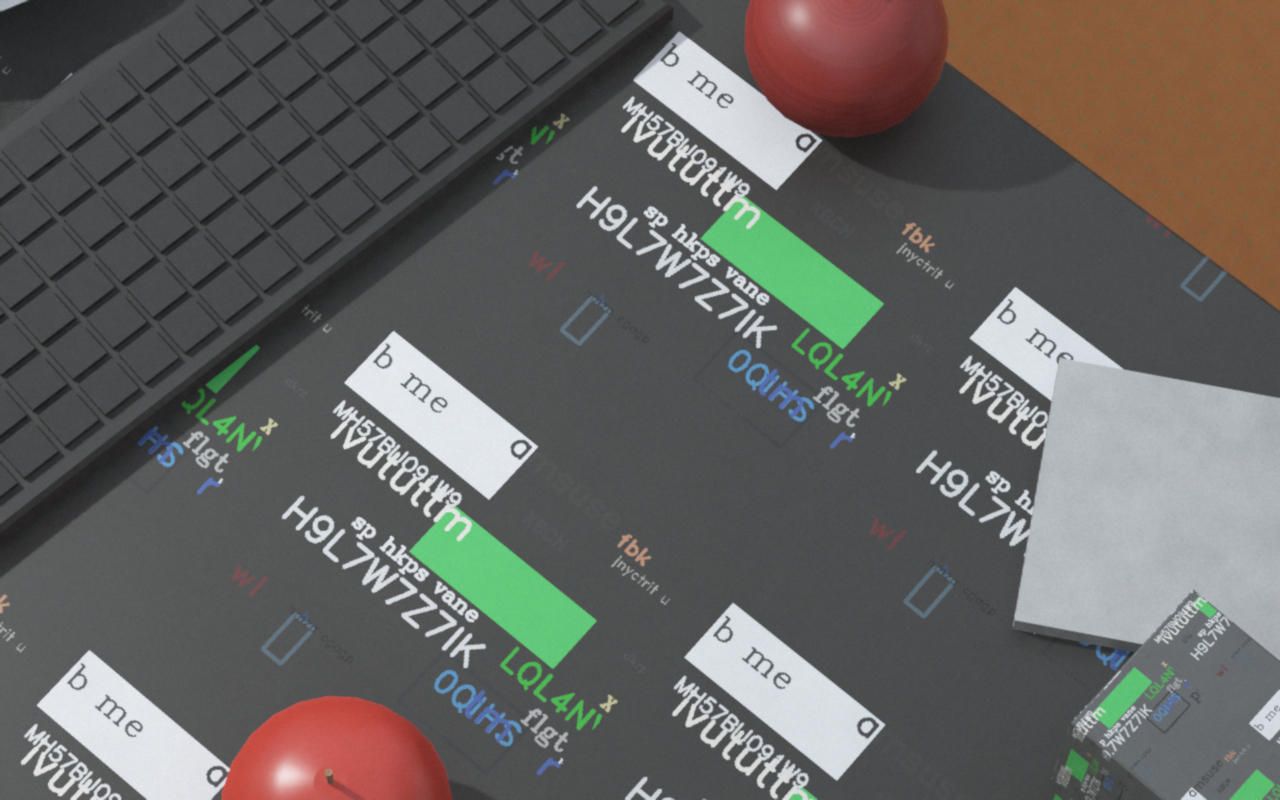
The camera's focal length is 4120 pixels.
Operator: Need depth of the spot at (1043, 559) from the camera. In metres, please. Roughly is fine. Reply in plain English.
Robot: About 1.5 m.
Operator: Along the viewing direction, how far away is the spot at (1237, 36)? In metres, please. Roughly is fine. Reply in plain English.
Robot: About 2.7 m.
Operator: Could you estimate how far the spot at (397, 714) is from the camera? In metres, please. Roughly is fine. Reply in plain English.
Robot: About 1.4 m from the camera.
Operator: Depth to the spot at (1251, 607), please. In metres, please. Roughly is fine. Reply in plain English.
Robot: The depth is 1.5 m.
